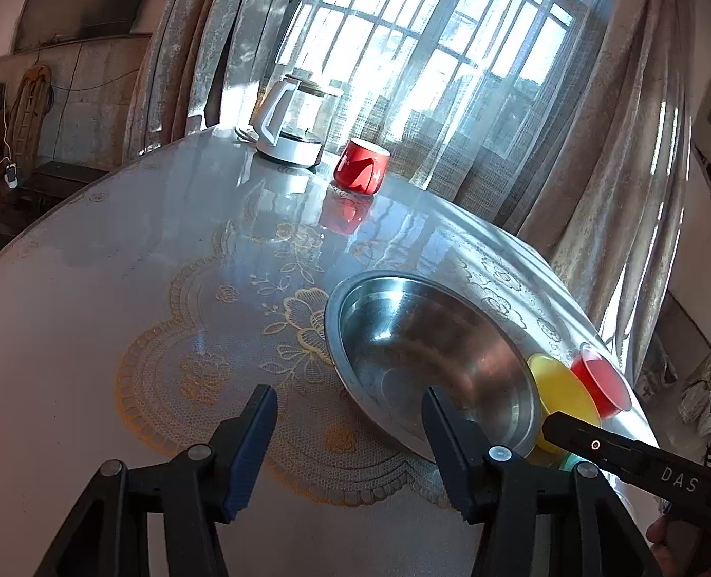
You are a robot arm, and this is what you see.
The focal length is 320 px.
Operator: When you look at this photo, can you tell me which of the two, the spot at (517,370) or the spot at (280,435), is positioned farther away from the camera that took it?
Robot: Looking at the spot at (517,370) and the spot at (280,435), the one further back is the spot at (517,370).
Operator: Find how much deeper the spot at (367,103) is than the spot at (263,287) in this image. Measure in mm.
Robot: Along the depth axis, the spot at (367,103) lies beyond the spot at (263,287) by 671mm.
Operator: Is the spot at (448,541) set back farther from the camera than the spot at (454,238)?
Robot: nope
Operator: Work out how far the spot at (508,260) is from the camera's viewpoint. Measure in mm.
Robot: The distance between the lens and the spot at (508,260) is 638mm.
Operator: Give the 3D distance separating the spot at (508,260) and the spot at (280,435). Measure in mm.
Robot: Taking depth into account, the spot at (508,260) and the spot at (280,435) are 624mm apart.
